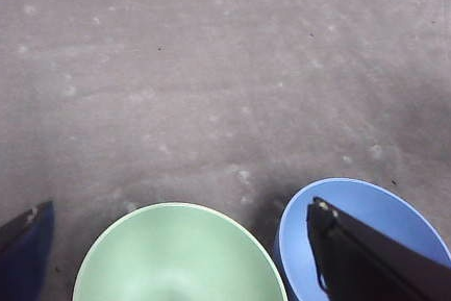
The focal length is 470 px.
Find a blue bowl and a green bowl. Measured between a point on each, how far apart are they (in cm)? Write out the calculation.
Blue bowl: pixel (365, 201), depth ≈ 42.7 cm
Green bowl: pixel (179, 290), depth ≈ 39.1 cm
Difference in the image plane ≈ 17.9 cm
Depth difference = 42.7 - 39.1 = 3.6 cm
Straight-line distance = sqrt(difference in the image plane^2 + depth difference^2) = sqrt(17.9^2 + 3.6^2) = 18.3 cm
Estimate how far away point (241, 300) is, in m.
0.371
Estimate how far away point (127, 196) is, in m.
0.452
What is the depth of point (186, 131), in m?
0.517
